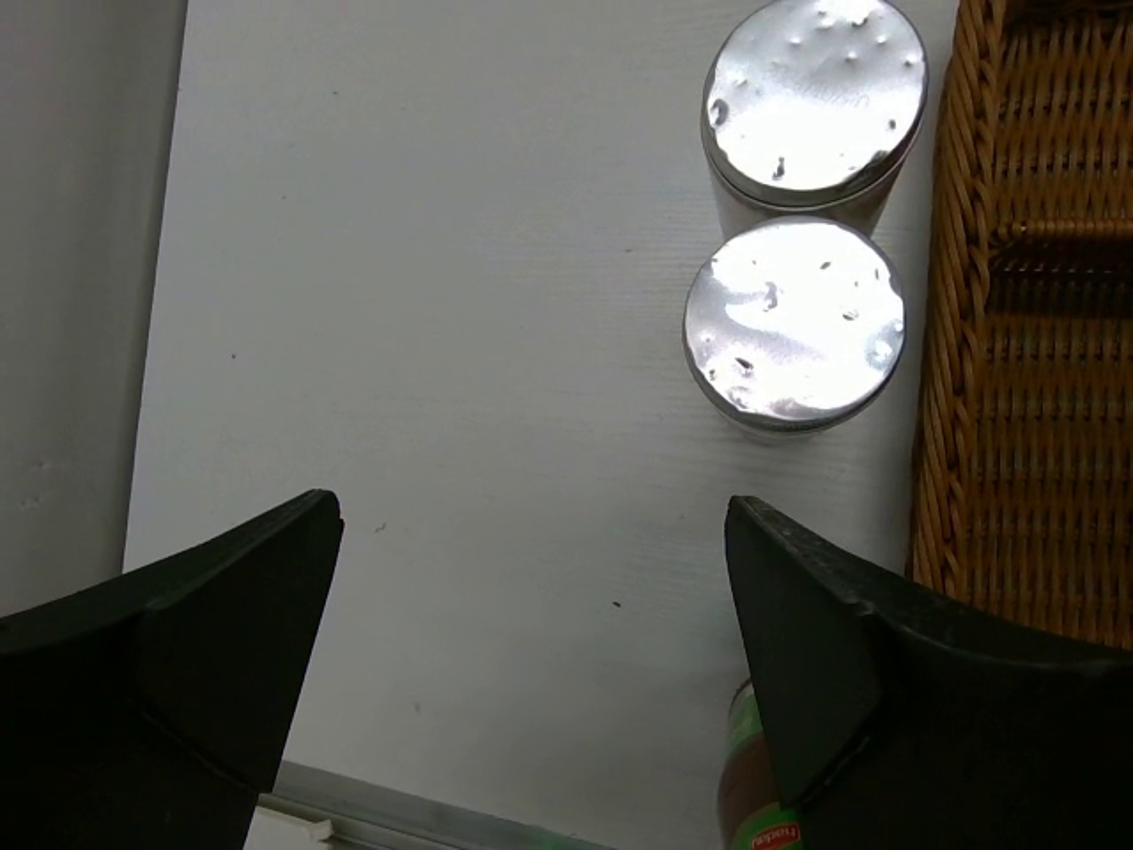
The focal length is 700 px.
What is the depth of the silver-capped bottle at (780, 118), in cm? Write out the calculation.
Real size ~ 5.6 cm
Edges: (701, 118), (921, 118)
Size in the image = 921 - 701 = 220 px
Depth = focal length * real size / size in the image = 700 * 5.6 / 220 = 17.8 cm
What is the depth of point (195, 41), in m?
0.441
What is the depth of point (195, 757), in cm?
9.3
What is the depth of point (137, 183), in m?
0.464
